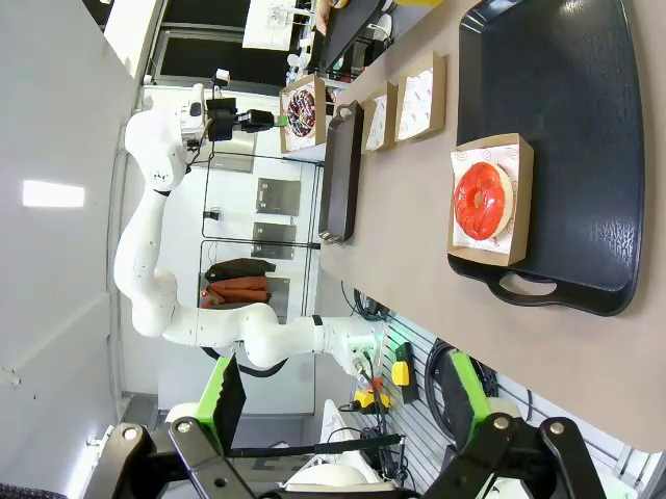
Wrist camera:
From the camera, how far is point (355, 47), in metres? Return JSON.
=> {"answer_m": 3.1}
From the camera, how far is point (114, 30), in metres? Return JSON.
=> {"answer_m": 3.3}
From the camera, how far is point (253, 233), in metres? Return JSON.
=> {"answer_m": 4.3}
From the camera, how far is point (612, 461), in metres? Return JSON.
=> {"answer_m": 0.3}
